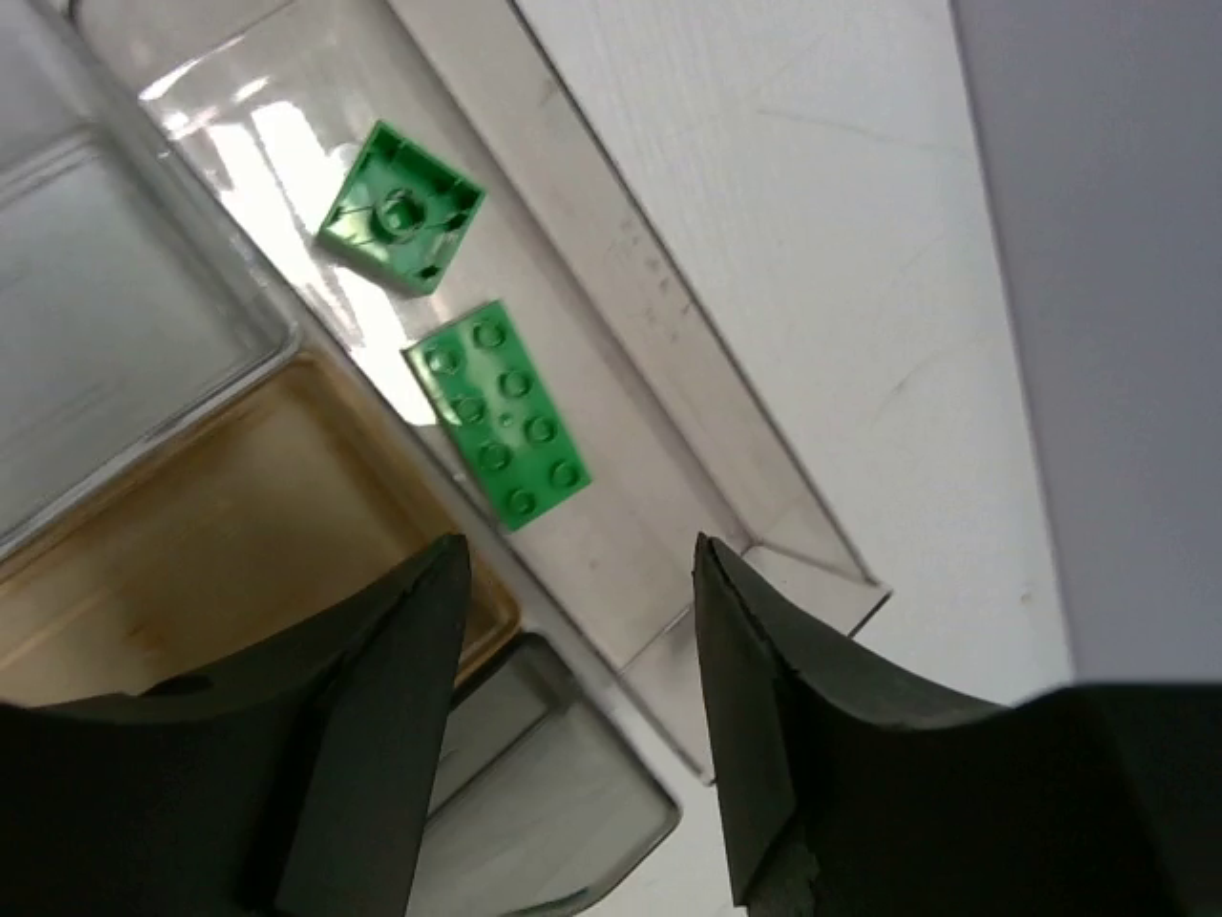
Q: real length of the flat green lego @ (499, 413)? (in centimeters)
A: 6.2 centimeters.
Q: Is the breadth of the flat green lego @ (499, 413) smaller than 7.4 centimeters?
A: Yep.
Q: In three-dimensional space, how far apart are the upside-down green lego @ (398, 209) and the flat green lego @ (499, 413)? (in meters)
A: 0.062 meters.
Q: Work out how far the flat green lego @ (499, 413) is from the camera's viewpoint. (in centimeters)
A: 22.0 centimeters.
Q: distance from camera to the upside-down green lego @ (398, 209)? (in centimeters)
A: 19.2 centimeters.
